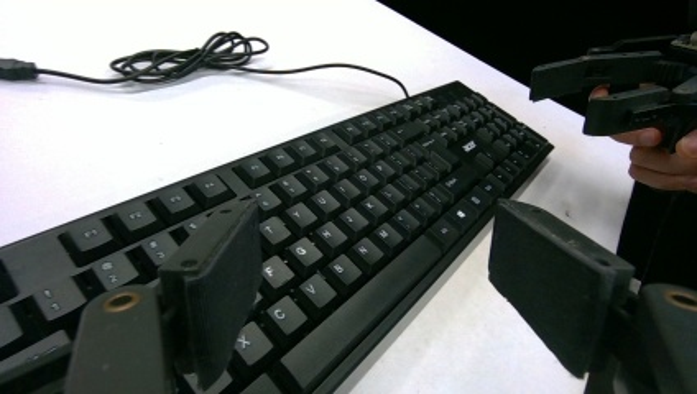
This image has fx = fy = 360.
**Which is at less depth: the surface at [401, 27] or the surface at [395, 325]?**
the surface at [395, 325]

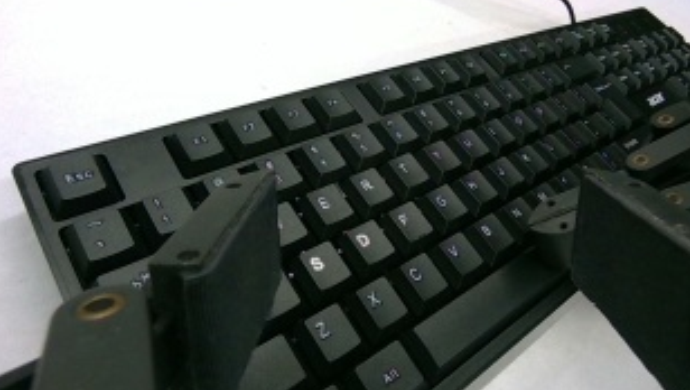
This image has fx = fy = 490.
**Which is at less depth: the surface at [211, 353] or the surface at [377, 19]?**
the surface at [211, 353]

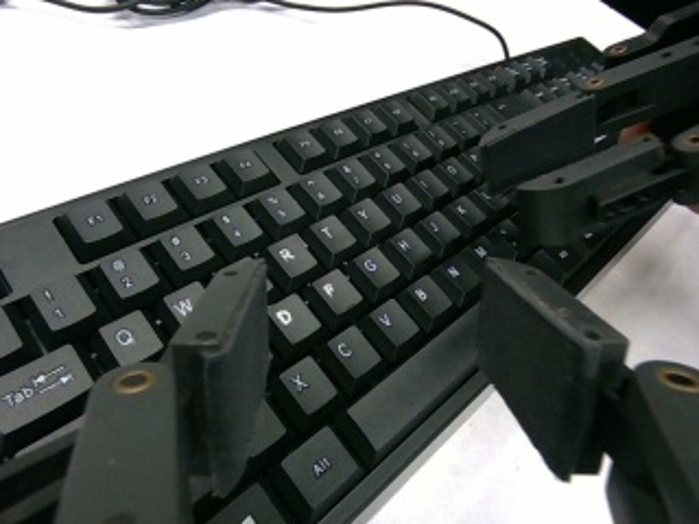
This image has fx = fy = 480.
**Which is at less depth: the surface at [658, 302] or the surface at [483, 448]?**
the surface at [483, 448]

